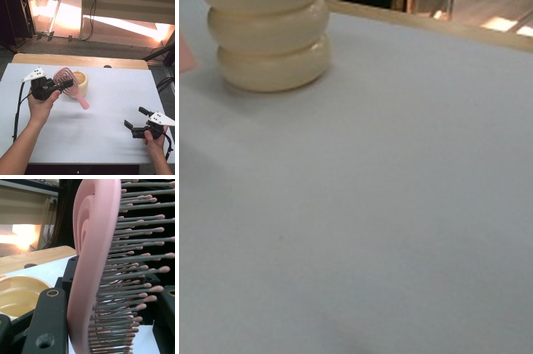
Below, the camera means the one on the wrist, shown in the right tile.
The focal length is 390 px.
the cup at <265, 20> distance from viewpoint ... 28.8 centimetres
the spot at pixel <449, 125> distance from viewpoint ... 28.5 centimetres
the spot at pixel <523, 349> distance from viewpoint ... 15.9 centimetres
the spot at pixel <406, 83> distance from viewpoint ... 33.7 centimetres
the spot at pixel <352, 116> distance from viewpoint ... 29.7 centimetres
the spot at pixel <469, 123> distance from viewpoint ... 28.7 centimetres
